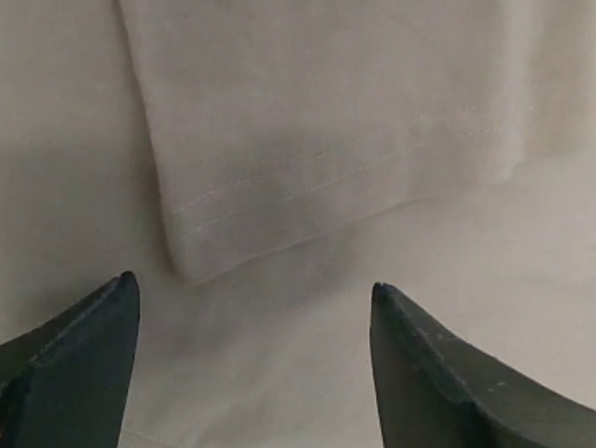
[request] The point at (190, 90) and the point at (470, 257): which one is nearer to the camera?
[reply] point at (190, 90)
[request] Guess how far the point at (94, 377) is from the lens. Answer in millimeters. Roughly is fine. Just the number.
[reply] 115
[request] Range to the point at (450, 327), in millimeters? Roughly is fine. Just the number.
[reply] 215
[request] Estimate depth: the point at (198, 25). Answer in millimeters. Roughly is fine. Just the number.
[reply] 140
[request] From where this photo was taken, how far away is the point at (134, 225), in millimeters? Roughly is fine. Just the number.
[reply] 151
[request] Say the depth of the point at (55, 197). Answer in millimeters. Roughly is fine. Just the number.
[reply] 140
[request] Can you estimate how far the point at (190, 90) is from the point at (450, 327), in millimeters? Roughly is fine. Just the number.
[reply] 120
